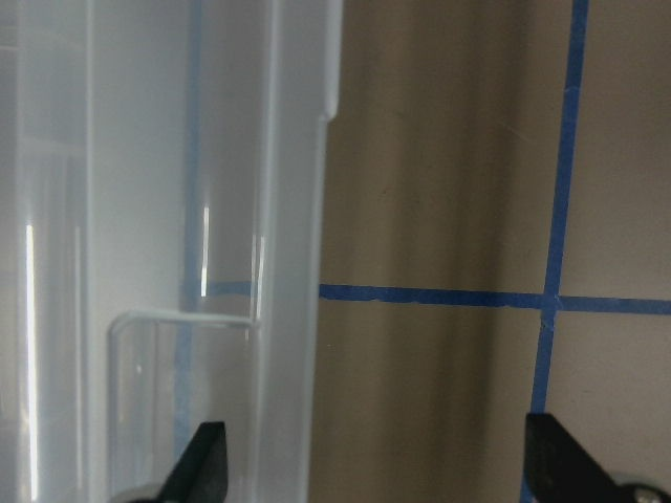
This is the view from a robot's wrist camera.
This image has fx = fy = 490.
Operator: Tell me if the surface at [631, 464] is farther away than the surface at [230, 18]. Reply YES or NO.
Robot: YES
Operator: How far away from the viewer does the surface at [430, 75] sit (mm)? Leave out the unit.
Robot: 301
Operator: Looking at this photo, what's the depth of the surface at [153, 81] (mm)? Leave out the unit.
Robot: 292
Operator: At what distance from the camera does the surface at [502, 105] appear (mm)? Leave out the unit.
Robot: 305
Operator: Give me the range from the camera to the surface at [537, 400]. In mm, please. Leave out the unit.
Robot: 331
